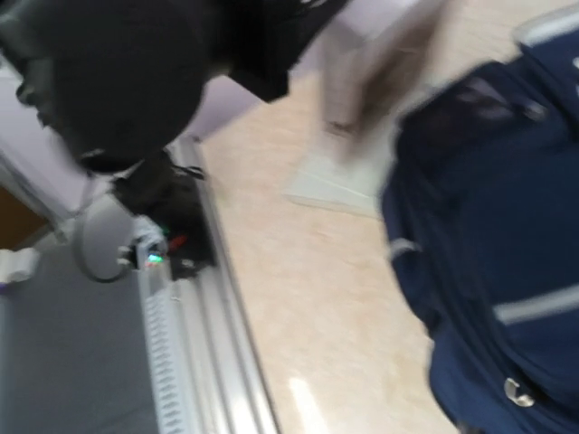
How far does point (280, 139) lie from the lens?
0.671m

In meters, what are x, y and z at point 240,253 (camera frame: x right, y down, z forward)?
(-0.056, 0.045, 0.570)

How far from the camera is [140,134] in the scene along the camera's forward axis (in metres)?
0.142

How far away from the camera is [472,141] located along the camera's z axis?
13.49 inches

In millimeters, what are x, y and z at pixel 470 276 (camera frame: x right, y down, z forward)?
(110, 35, 261)

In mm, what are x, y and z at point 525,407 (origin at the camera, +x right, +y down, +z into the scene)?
(121, 96, 207)

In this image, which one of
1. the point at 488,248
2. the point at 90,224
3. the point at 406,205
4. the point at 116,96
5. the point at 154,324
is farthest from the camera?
the point at 90,224

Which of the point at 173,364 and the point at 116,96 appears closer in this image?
the point at 116,96

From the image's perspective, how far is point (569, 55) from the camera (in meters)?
0.340

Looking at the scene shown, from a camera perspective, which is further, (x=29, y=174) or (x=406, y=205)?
(x=29, y=174)

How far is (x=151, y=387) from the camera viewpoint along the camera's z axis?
50.4 cm

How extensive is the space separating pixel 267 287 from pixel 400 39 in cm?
31.9

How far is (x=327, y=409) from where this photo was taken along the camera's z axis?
401 millimetres

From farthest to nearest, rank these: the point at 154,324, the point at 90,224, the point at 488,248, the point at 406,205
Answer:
the point at 90,224
the point at 154,324
the point at 406,205
the point at 488,248

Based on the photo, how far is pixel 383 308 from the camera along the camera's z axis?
437 millimetres

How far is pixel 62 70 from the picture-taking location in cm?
12.3

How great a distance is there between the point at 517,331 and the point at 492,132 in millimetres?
177

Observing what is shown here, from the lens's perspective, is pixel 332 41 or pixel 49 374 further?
pixel 49 374

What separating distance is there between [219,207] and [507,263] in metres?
0.456

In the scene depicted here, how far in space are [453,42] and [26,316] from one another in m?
0.807

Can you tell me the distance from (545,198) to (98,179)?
0.744 meters

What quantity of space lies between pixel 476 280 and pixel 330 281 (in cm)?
24.3

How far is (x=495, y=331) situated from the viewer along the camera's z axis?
0.223 m
